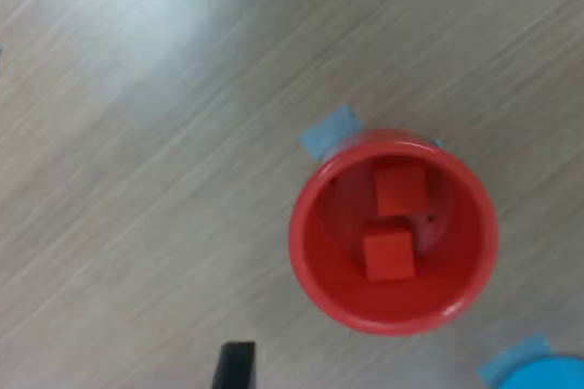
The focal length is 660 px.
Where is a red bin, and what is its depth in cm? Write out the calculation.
Pixel: (394, 303)
Edges: (325, 311), (463, 162)
Size in the image = sqrt((463 - 325)^2 + (311 - 162)^2) = 203 px
Physical size ≈ 9.5 cm
Distance from the camera = focal length * physical size / size in the image = 660 * 9.5 / 203 = 30.9 cm
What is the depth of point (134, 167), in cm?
37.7
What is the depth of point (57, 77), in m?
0.367
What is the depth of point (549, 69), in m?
0.357
